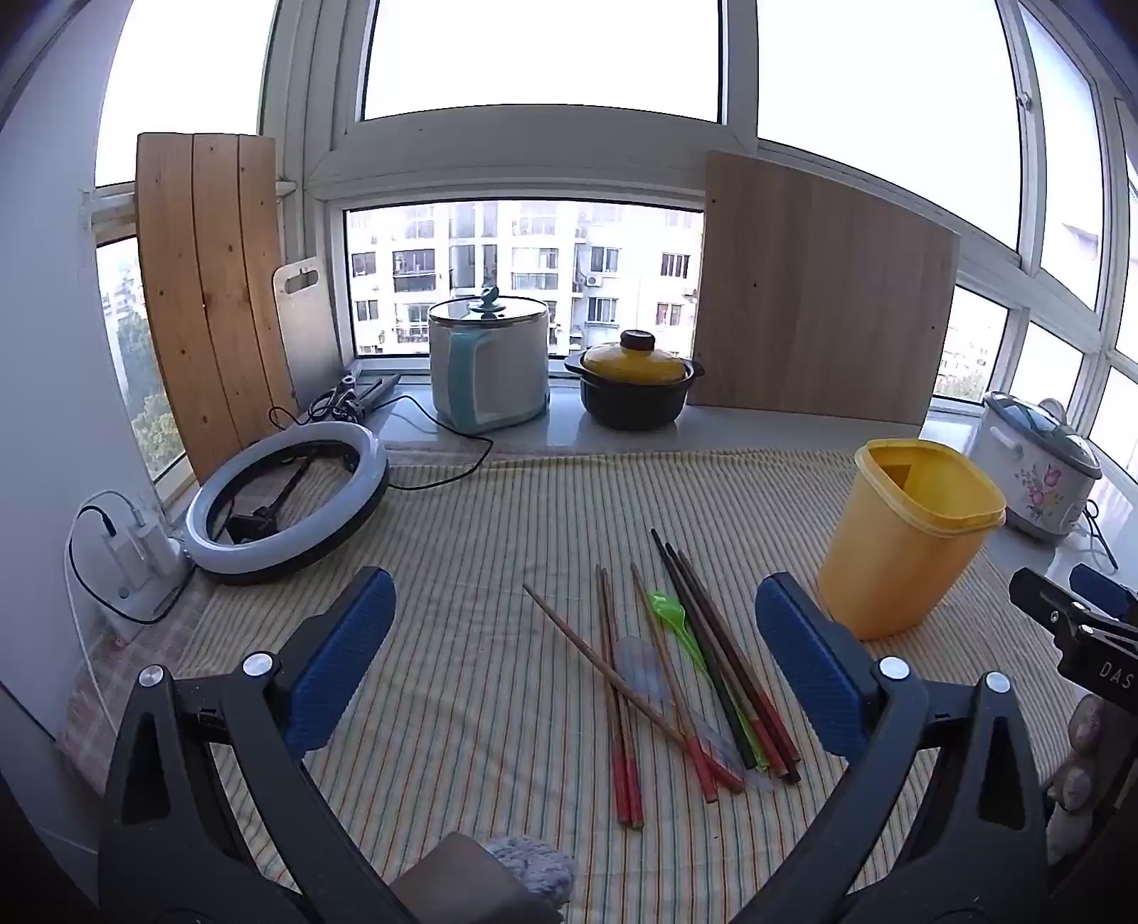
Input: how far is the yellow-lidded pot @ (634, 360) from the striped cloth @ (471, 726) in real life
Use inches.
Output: 18.7in
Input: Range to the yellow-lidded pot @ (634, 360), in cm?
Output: 57.4cm
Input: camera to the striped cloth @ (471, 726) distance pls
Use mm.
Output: 234mm
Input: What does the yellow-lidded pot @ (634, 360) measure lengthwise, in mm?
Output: 137mm
